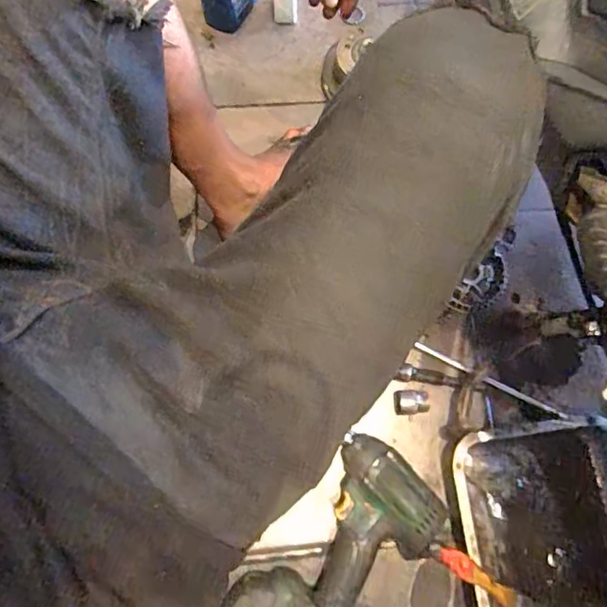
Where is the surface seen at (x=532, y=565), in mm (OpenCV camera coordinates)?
(271, 301, 662)

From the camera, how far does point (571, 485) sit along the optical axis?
66.2 centimetres

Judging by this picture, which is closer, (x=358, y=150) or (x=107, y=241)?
(x=358, y=150)

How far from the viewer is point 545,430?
2.142 ft

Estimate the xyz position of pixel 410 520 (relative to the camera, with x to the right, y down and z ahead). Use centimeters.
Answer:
(11.7, 22.9, 60.7)

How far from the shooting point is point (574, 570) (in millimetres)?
660

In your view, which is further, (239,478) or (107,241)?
(107,241)

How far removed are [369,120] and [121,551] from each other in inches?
10.90

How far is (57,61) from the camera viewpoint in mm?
348

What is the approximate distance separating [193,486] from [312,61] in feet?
2.34

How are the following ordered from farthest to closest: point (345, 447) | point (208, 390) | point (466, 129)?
point (345, 447), point (208, 390), point (466, 129)

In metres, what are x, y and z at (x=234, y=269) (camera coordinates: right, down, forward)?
(-0.038, -0.021, 0.294)

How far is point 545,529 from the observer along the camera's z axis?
26.18 inches

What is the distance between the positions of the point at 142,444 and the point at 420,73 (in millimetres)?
251

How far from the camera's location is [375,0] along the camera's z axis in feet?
2.84

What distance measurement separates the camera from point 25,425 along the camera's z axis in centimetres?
30.9

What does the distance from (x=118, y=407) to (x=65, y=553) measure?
7.8cm

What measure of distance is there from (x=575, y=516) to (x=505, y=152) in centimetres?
58.0

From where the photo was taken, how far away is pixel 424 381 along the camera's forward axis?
0.70m

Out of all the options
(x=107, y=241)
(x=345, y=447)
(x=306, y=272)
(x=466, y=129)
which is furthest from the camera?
(x=345, y=447)

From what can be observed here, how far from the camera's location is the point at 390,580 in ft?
2.17

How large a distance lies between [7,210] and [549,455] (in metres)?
0.63

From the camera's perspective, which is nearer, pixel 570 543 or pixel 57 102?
pixel 57 102
